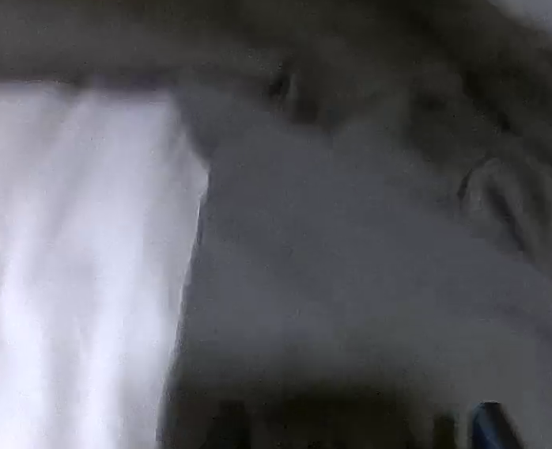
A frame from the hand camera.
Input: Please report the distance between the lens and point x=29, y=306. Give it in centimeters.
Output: Depth: 15.6 cm.
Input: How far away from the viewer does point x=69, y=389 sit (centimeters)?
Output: Point x=69, y=389 sits about 14.1 cm away.
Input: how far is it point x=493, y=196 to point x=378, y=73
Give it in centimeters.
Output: 7.9 cm
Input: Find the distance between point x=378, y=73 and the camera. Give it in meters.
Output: About 0.221 m.
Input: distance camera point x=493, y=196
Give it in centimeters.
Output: About 19.6 cm from the camera.
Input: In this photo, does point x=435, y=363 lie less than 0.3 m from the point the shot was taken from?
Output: yes
